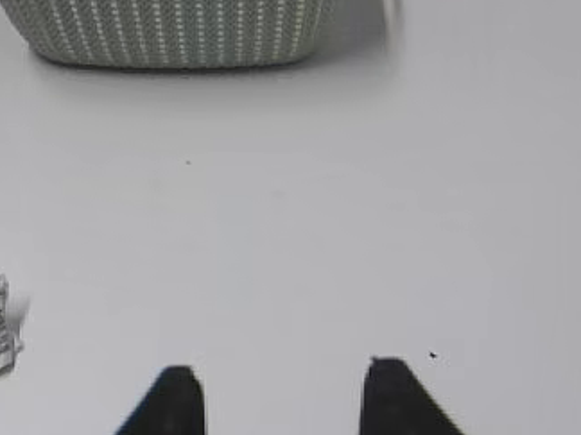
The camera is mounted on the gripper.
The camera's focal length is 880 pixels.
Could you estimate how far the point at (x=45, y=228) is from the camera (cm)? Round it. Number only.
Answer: 42
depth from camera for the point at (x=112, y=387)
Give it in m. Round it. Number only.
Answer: 0.37
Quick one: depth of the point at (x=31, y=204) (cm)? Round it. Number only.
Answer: 43
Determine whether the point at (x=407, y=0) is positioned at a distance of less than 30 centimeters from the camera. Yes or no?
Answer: No
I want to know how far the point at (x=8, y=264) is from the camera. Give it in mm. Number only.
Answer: 407
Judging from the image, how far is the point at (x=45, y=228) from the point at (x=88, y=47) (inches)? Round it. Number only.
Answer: 4
